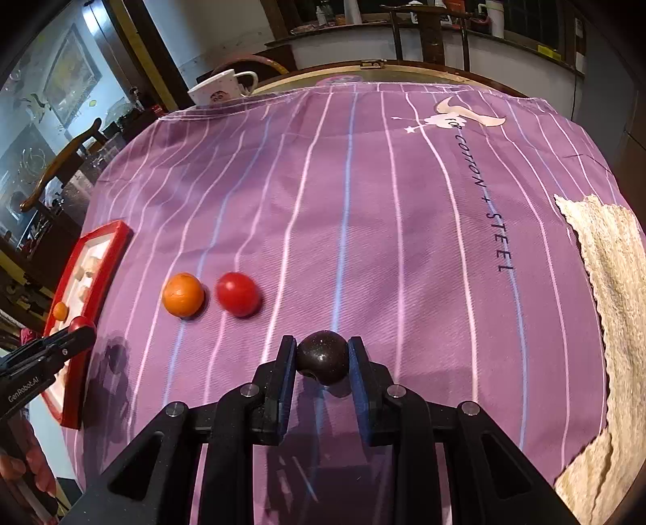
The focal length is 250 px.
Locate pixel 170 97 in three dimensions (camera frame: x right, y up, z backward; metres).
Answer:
(-1.034, 1.247, -1.140)

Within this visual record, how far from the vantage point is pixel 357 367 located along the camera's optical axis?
0.309 ft

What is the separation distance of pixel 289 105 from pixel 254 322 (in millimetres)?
346

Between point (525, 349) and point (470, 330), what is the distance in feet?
0.147

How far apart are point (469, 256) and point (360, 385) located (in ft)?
0.405

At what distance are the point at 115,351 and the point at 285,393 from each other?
0.234 meters

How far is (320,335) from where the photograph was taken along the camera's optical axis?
0.115 m

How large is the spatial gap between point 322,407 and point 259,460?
0.181ft

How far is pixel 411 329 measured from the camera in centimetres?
14.0

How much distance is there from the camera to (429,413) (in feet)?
0.211

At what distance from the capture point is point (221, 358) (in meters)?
0.160

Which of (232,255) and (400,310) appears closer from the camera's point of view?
(400,310)

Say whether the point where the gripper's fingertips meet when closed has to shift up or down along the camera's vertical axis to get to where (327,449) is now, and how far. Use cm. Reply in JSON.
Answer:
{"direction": "down", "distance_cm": 6.1}

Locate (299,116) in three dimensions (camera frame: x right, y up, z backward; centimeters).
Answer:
(-2.8, 22.6, -29.5)

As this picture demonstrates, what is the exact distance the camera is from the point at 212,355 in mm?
163

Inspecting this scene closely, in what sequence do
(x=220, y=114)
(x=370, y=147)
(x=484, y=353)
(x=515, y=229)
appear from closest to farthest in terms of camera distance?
(x=484, y=353)
(x=515, y=229)
(x=370, y=147)
(x=220, y=114)

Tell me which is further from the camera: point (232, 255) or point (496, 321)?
point (232, 255)

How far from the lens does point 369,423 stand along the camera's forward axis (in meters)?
0.068

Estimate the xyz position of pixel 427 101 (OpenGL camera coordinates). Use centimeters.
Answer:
(16.8, 27.5, -28.6)

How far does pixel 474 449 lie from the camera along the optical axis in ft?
0.154

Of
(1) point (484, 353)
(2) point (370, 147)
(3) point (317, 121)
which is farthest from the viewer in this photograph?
(3) point (317, 121)

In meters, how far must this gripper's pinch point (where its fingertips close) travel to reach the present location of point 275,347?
0.041

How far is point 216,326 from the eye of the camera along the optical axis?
0.575ft

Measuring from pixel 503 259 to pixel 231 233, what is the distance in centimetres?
22.9

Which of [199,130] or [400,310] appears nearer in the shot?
[400,310]

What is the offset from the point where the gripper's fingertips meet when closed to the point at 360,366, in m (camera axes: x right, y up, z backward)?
(0.015, 0.001, 0.036)

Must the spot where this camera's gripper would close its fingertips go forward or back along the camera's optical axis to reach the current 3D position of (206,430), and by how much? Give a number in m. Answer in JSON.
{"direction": "back", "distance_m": 0.067}
